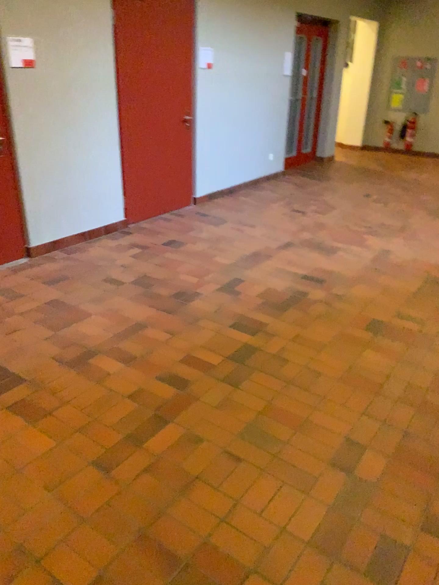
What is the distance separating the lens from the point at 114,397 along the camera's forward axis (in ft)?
8.05

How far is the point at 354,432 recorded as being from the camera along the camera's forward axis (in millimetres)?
2246

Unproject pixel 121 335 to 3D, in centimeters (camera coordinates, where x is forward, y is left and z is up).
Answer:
(301, 60, -31)

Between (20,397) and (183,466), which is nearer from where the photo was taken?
(183,466)

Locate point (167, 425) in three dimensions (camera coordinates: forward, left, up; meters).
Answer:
(2.28, 0.24, -0.65)

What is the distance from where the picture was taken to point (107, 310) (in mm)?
3307

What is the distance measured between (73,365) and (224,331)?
935 mm

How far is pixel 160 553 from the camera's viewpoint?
1681mm

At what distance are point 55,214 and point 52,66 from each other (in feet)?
3.98

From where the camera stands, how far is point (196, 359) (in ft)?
9.16

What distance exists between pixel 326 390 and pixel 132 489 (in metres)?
1.12

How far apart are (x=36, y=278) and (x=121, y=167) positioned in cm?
166

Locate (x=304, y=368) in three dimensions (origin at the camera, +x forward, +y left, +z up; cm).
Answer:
(272, -48, -46)

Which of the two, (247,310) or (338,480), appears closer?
(338,480)

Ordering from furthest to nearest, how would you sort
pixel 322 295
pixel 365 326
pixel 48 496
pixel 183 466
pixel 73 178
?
pixel 73 178 > pixel 322 295 > pixel 365 326 > pixel 183 466 > pixel 48 496

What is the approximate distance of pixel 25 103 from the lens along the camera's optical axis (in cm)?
383

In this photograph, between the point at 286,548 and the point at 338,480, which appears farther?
the point at 338,480

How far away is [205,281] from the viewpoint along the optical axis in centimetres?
379

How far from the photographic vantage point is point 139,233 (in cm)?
483

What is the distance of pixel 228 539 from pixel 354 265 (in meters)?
2.86

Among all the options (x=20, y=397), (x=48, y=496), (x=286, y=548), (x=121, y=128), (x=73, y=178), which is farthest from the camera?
(x=121, y=128)

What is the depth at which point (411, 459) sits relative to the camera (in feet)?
6.86

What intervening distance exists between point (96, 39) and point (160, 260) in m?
2.02
